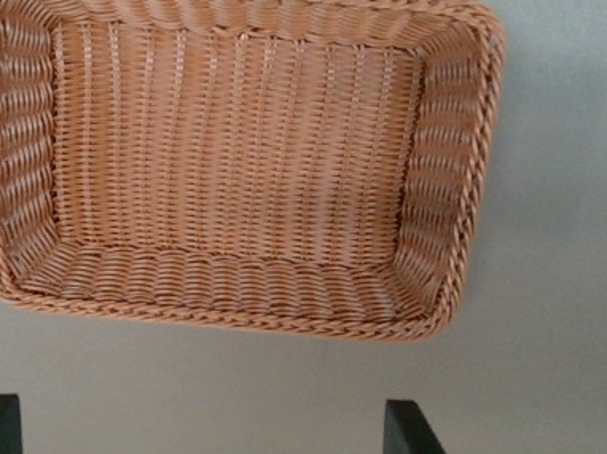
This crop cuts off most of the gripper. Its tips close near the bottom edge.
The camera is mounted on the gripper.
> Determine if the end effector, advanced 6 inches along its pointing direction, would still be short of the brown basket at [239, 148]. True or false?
True
